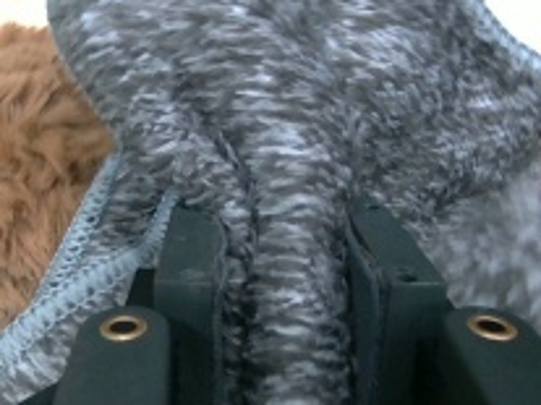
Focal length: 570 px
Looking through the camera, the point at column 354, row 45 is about 0.103 m away.
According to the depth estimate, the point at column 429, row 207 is 0.112 m from the camera.
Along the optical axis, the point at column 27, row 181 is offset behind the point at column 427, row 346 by 0.051 m.
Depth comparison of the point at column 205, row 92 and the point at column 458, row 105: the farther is the point at column 458, row 105.
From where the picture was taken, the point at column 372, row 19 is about 0.106 m away.
